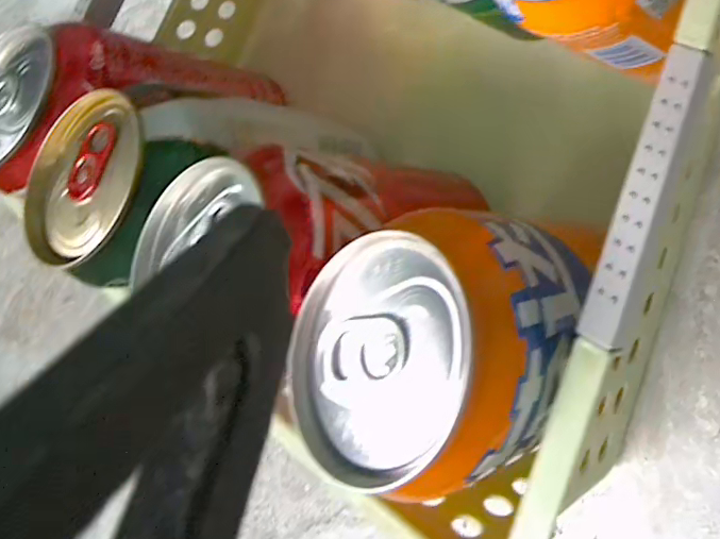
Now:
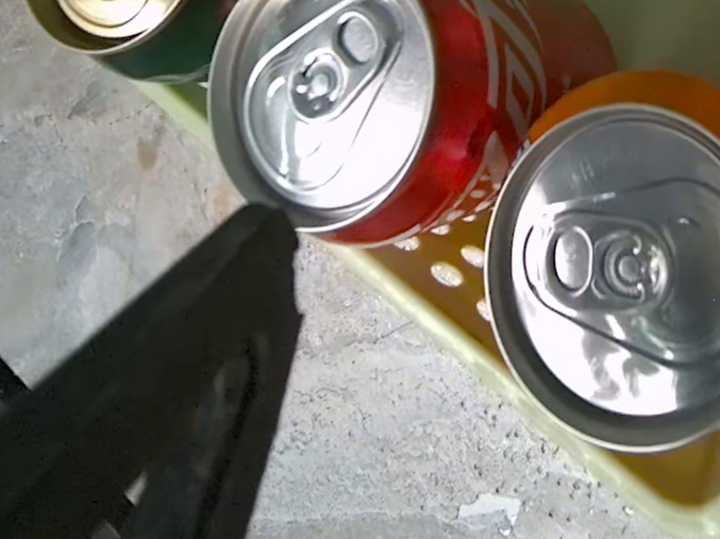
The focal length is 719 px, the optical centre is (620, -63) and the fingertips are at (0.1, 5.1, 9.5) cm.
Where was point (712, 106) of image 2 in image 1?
[447, 227]
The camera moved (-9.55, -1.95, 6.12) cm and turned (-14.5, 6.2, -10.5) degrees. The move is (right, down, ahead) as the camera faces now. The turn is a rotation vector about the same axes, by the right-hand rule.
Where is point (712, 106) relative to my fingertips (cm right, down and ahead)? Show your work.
Match in image 1: (447, 227)
Lens distortion: small
Corrected for the turn = (447, 227) rotated by (14.5, -6.2, 10.5) degrees = (343, -3)
Shift in x = 343 − 712 = -369 px
Pixels from centre = 343 − 620 = -277 px
Depth = (focal length × move right − pixels from centre × move ahead) / shift = (719 × (-9.55) − (-277) × 6.12) / (-369) = (-6866.45 − (-1695.24)) / (-369) = -5171.21 / (-369) = 14.0 cm
Right of the camera ≈ 1.8 cm
Down from the camera ≈ 3.1 cm
From the fingertips = (right, down, depth) − fingertips = (1.8, 3.1, 14.0) − (0.1, 5.1, 9.5) = (1.7, -2.0, 4.5) cm
Between the fingers? no
